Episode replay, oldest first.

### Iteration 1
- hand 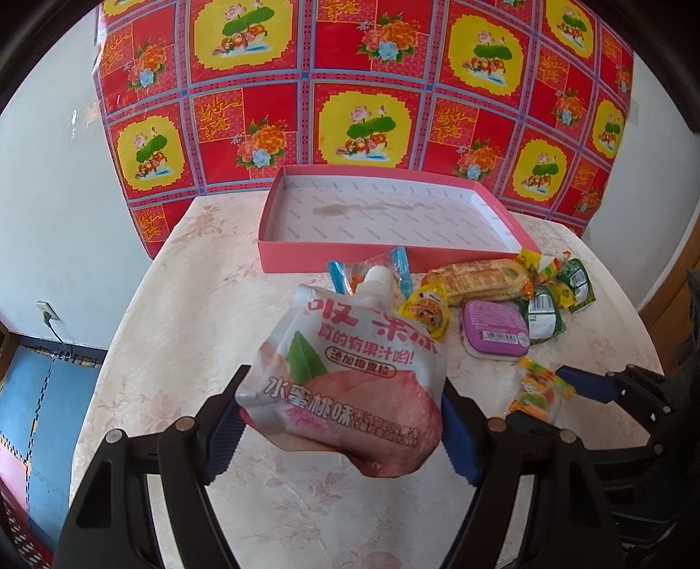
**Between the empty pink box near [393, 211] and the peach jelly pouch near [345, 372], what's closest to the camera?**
the peach jelly pouch

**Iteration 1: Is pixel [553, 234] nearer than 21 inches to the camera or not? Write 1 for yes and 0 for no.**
1


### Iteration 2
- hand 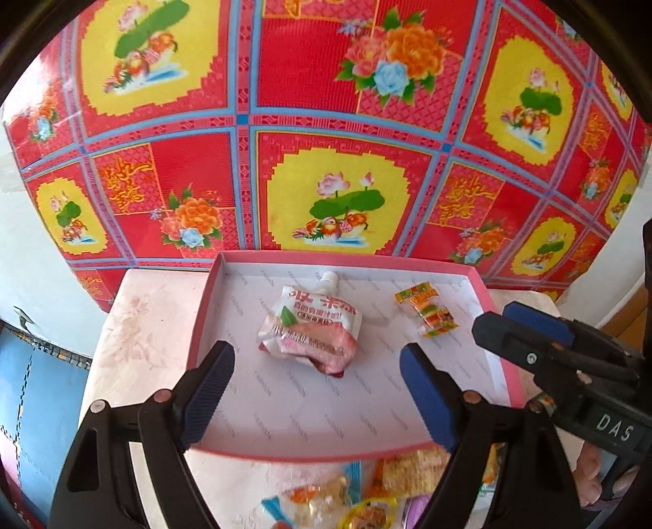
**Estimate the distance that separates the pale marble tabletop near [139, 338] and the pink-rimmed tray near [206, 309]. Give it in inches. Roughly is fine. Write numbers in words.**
three inches

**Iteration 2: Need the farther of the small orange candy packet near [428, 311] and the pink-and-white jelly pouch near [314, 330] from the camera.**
the small orange candy packet

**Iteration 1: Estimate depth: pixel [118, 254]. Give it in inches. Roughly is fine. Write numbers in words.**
fifteen inches

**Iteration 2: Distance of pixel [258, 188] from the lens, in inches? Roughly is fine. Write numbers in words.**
seven inches

